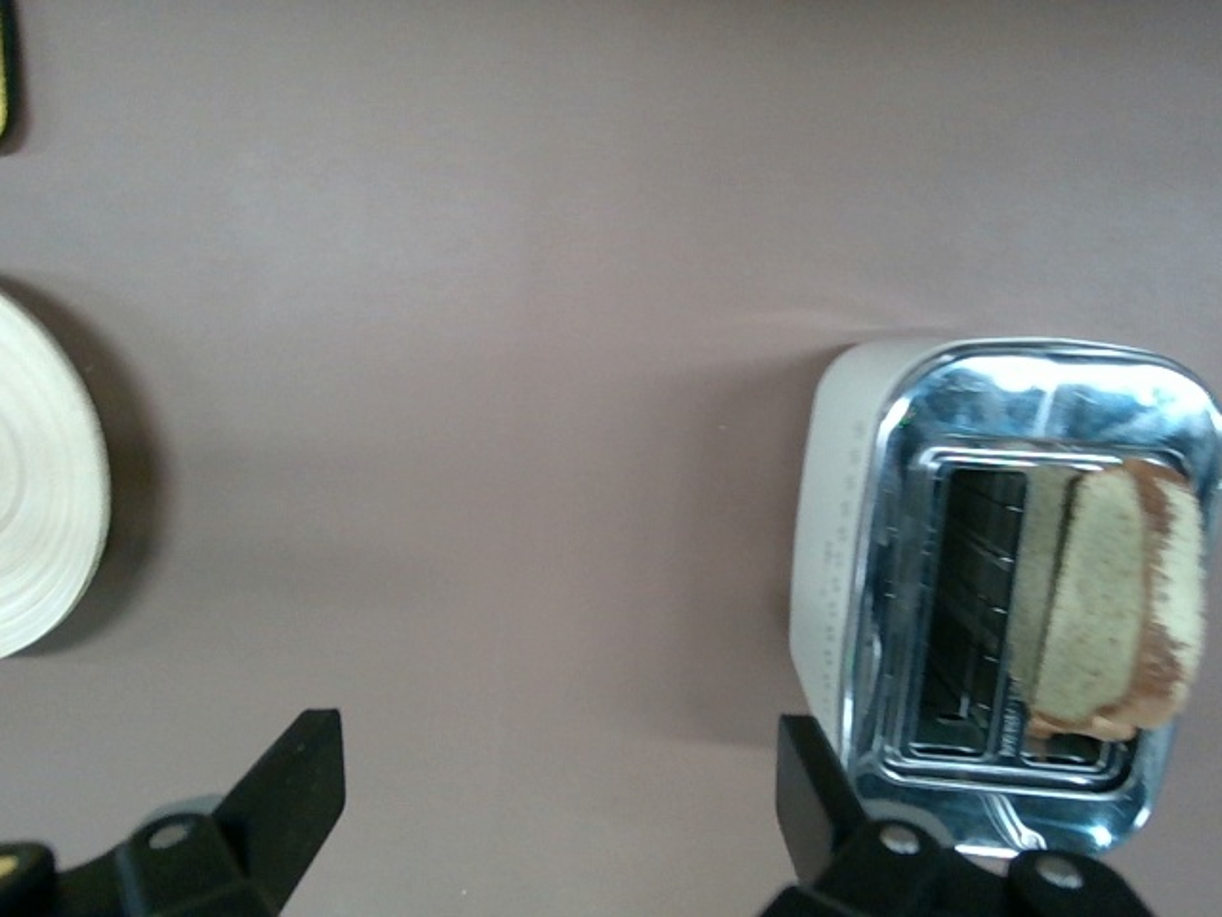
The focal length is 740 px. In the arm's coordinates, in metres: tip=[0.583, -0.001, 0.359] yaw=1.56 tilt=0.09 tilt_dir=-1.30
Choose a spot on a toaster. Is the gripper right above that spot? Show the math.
Toaster: pixel (930, 430)
Where the gripper would land: (641, 473)
Offset right in the image ≈ 0.135 m
Offset up in the image ≈ 0.047 m
Image right, in the arm's axes = (cos(yaw), sin(yaw)) = (cos(1.56), sin(1.56)) = (0.011, 1.000)
Image up, in the arm's axes = (-sin(yaw), cos(yaw)) = (-1.000, 0.011)
Move = offset right * image right + offset up * image up = 0.135 * (0.011, 1.000) + 0.047 * (-1.000, 0.011) = (-0.046, 0.136) m
New position = tip + move = (0.583, -0.001) + (-0.046, 0.136) = (0.537, 0.135) m
Distance to move = sqrt((-0.046)^2 + 0.136^2) = 0.144 m
Lined up (within 0.02 m)? 0.144 >= 0.02, so no
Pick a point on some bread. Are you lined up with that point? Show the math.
Bread: pixel (1104, 635)
Where the gripper would land: (641, 473)
Offset right in the image ≈ 0.192 m
Offset up in the image ≈ -0.030 m
Image right, in the arm's axes = (cos(yaw), sin(yaw)) = (cos(1.56), sin(1.56)) = (0.011, 1.000)
Image up, in the arm's axes = (-sin(yaw), cos(yaw)) = (-1.000, 0.011)
Move = offset right * image right + offset up * image up = 0.192 * (0.011, 1.000) + (-0.030) * (-1.000, 0.011) = (0.032, 0.192) m
New position = tip + move = (0.583, -0.001) + (0.032, 0.192) = (0.615, 0.191) m
Distance to move = sqrt(0.032^2 + 0.192^2) = 0.195 m
Lined up (within 0.02 m)? 0.195 >= 0.02, so no
